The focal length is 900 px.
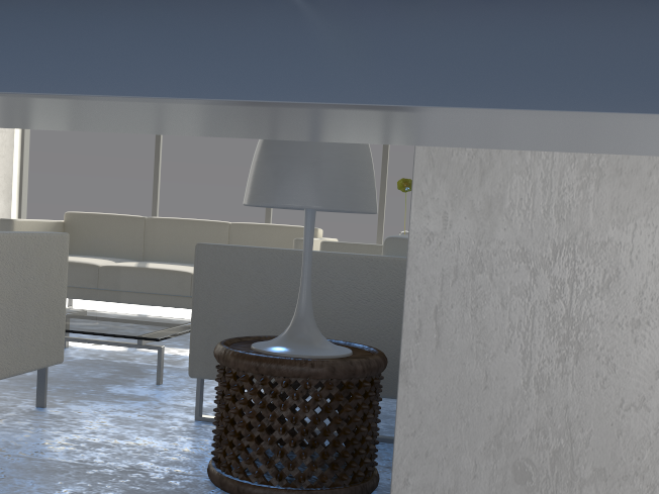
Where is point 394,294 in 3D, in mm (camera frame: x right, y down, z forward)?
(200, 146, 2749)

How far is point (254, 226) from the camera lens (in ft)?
18.2

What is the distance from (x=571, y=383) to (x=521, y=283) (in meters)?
0.20

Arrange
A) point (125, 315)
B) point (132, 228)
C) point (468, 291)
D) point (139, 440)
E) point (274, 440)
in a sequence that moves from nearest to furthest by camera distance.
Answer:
point (468, 291)
point (274, 440)
point (139, 440)
point (125, 315)
point (132, 228)

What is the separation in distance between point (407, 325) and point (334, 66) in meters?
1.35

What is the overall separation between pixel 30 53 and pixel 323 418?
1.87 meters

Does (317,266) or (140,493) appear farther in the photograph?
(317,266)

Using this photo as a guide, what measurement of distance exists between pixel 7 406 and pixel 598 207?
2182 millimetres

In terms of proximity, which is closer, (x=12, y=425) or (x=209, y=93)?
(x=209, y=93)

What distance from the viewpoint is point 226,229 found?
5.60 meters

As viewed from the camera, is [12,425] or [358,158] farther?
[12,425]

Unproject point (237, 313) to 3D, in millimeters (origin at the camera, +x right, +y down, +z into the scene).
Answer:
(-296, 214, 2856)

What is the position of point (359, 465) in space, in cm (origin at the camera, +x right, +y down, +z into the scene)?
(7, 55, 222)

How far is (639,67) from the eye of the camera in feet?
0.94

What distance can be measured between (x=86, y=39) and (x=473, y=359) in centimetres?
136

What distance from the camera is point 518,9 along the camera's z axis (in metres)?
0.29

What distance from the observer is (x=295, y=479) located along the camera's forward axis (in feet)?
7.01

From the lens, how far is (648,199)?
1543mm

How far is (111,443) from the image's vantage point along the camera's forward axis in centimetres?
258

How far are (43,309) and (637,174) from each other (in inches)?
77.3

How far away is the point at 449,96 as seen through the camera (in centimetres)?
30

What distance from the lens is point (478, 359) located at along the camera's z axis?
1606mm

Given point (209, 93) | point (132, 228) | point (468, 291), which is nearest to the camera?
point (209, 93)
